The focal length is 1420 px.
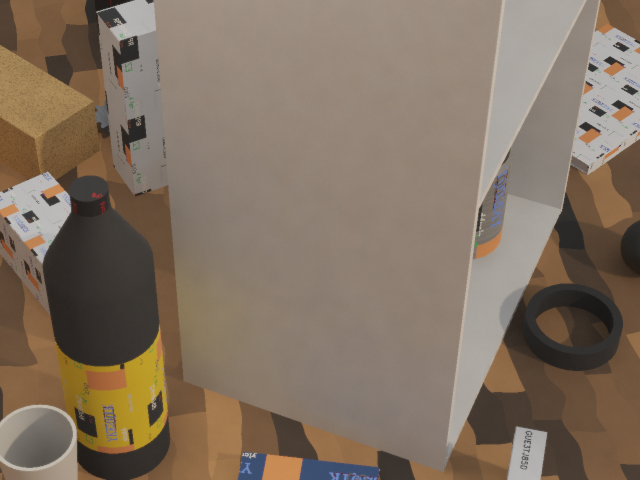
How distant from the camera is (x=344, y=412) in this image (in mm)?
1281

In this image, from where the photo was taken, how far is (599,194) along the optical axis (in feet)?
5.084

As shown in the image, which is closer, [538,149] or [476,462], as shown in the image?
[476,462]

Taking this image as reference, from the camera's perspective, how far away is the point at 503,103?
1146 mm

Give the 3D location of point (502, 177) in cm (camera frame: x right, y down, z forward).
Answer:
(17.9, -6.1, 139.2)

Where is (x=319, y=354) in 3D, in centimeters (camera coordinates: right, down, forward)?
(0.0, 10.0, 124.1)

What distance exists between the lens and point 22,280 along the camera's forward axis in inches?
56.68

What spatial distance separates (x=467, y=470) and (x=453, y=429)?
0.042m

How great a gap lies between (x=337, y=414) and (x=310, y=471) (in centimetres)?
5.9

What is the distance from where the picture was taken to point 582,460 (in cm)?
129.1

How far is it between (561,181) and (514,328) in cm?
18.4

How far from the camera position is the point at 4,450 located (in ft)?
3.865

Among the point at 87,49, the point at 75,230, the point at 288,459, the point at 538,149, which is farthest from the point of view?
the point at 87,49

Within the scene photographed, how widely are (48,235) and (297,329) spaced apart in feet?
0.982

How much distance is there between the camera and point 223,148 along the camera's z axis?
1122 millimetres

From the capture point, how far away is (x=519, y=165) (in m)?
1.504

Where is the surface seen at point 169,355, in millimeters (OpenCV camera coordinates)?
(-145, 112, 1374)

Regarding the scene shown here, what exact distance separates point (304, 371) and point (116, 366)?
0.608 ft

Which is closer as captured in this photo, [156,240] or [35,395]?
[35,395]

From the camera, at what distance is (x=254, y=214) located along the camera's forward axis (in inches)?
45.56

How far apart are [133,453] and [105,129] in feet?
1.562

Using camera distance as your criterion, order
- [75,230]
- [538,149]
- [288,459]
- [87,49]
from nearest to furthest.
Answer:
1. [75,230]
2. [288,459]
3. [538,149]
4. [87,49]
